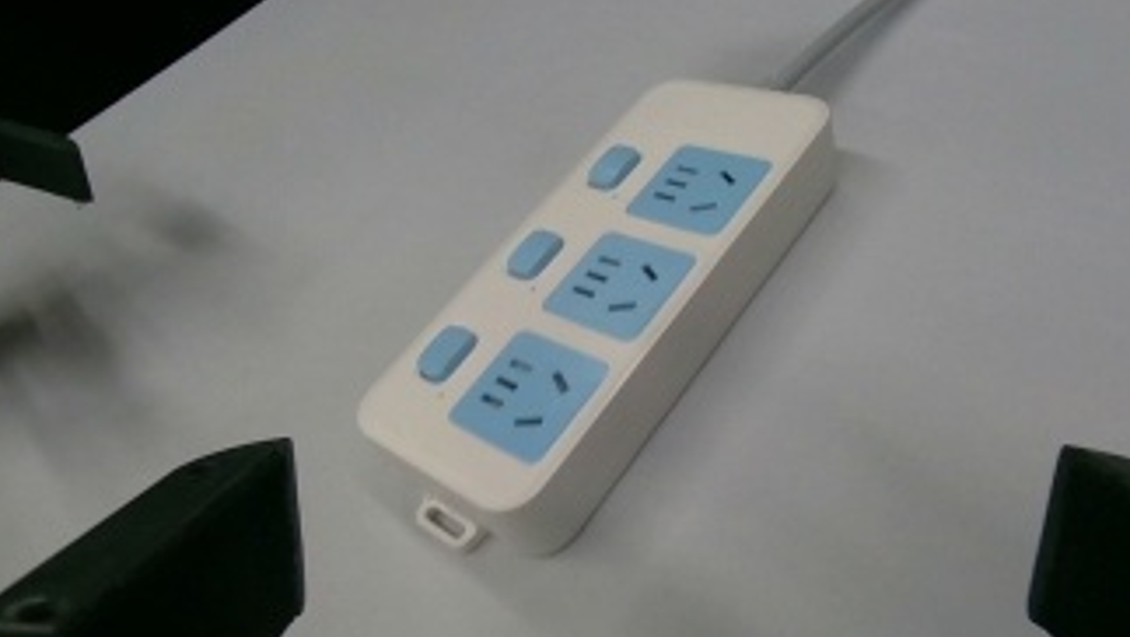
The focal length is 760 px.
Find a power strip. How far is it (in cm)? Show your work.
Pixel: (599, 302)
Edges: (416, 522), (804, 99)
Size in pixels = √((804 − 416)² + (522 − 99)²) = 574 px
True size ≈ 17.7 cm
Depth = focal length × true size ÷ size in pixels = 760 × 17.7 ÷ 574 = 23.4 cm
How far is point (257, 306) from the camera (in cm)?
32.1
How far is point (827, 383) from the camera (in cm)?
21.1
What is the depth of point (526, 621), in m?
0.198
